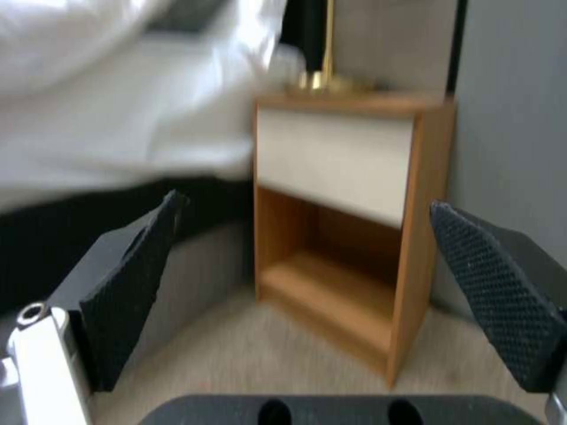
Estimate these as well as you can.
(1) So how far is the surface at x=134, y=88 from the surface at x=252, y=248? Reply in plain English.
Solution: I'd say 445 mm.
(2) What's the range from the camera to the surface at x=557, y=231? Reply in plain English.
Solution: I'd estimate 594 mm.
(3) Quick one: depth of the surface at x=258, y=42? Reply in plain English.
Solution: Depth: 702 mm.
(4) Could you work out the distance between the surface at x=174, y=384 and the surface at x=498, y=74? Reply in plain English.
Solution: They're about 826 mm apart.
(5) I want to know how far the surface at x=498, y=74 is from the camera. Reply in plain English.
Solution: The depth is 617 mm.
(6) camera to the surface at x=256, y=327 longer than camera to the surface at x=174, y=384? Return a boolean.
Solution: true
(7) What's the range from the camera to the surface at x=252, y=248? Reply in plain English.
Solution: Close to 840 mm.
